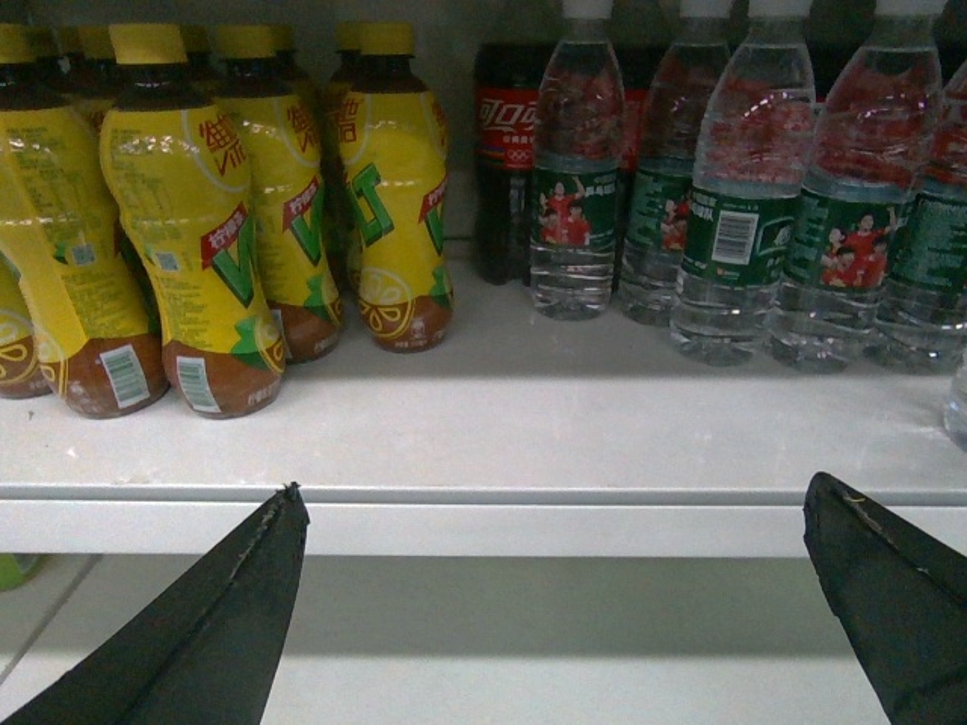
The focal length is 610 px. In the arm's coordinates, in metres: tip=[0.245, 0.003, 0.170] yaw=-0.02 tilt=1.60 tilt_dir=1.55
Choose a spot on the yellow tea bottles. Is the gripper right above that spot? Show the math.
Yellow tea bottles: pixel (198, 243)
Where the gripper would land: below the image
Error right in the image ≈ -0.158 m
Error up in the image ≈ 0.225 m
Image right, in the arm's axes = (cos(yaw), sin(yaw)) = (cos(-0.02), sin(-0.02)) = (1.000, -0.020)
Image up, in the arm's axes = (-sin(yaw), cos(yaw)) = (0.020, 1.000)
Move = error right × image right + error up × image up = -0.158 × (1.000, -0.020) + 0.225 × (0.020, 1.000) = (-0.153, 0.228) m
Goal = tip + move = (0.245, 0.003) + (-0.153, 0.228) = (0.092, 0.231) m
Length of the move = √((-0.153)² + 0.228²) = 0.275 m
Lined up (within 0.02 m)? 0.275 ≥ 0.02, so no
